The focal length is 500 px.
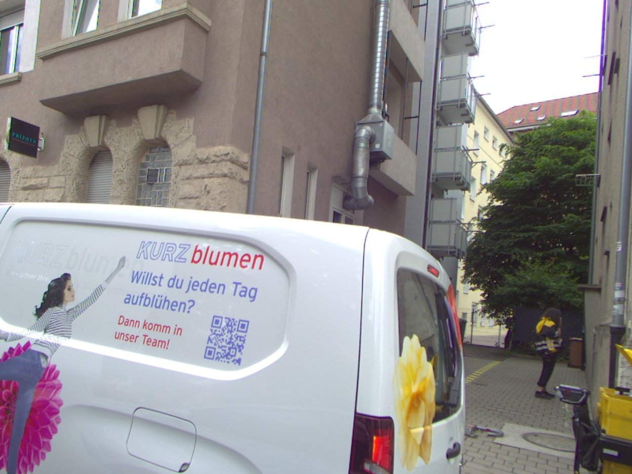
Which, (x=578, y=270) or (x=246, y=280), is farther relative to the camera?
(x=578, y=270)

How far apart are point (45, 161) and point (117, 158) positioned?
214 centimetres

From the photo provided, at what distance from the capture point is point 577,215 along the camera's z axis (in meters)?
22.2

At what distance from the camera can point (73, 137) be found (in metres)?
9.40

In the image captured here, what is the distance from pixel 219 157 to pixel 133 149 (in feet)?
6.57

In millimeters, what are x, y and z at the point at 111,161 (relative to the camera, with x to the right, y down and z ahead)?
(-3921, -1395, 9316)

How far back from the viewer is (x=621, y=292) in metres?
6.82

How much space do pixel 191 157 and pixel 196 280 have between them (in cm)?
653

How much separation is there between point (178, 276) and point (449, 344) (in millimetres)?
1181

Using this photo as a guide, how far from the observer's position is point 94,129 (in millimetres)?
9037

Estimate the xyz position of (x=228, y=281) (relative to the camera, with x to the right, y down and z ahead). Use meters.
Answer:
(-0.30, 0.15, 1.67)

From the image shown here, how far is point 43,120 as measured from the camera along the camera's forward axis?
9943 millimetres

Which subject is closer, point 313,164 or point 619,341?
point 619,341

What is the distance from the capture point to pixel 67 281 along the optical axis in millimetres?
2091

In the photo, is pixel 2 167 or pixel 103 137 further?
pixel 2 167

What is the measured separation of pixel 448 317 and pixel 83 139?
29.2 feet

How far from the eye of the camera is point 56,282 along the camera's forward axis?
7.02 feet

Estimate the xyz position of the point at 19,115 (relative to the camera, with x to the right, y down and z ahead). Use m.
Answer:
(-6.38, -2.53, 10.32)

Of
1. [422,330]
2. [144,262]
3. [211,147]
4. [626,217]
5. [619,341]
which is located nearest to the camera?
[422,330]

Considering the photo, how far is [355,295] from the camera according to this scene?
1.44 meters

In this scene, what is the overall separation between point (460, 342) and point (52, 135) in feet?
32.5

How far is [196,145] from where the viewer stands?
313 inches

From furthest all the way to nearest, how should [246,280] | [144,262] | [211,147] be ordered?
1. [211,147]
2. [144,262]
3. [246,280]
